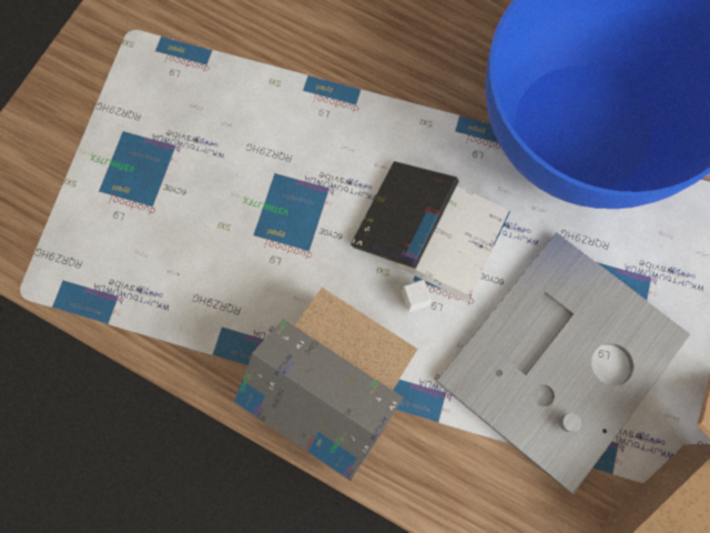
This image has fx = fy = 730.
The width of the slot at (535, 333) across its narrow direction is 3.3 cm.
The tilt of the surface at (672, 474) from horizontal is 90°.
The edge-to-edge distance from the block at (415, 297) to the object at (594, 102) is 12.9 cm.
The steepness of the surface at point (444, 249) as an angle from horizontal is 0°.
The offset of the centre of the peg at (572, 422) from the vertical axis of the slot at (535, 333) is 8.4 cm.
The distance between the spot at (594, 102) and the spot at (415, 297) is 27.5 cm.
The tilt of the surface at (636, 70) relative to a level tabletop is 51°.
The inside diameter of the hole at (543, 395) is 2.0 cm.
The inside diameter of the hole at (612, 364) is 3.8 cm.
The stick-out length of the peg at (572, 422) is 1.4 cm.
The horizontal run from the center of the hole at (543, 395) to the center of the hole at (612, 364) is 7.0 cm.
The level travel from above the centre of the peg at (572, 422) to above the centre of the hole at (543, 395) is 3.1 cm.
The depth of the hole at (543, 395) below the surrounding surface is 0.7 cm.
